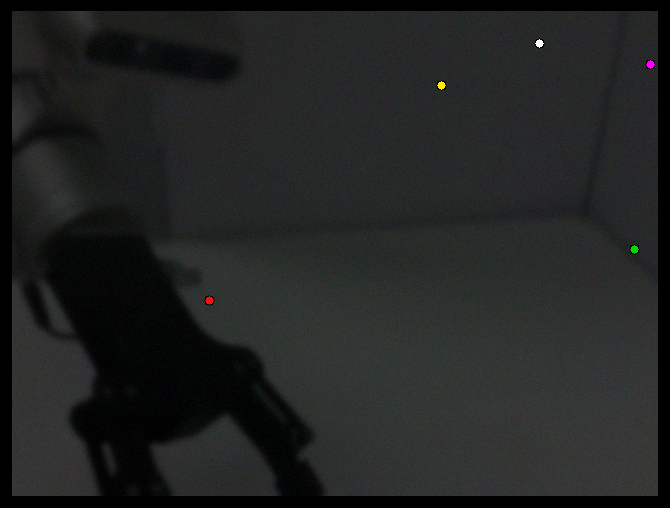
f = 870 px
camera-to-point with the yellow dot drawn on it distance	30.0 in
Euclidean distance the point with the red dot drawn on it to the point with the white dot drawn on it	14.2 in
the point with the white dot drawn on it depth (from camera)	30.1 in
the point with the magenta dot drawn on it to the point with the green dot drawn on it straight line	6.2 in
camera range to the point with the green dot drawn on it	30.8 in
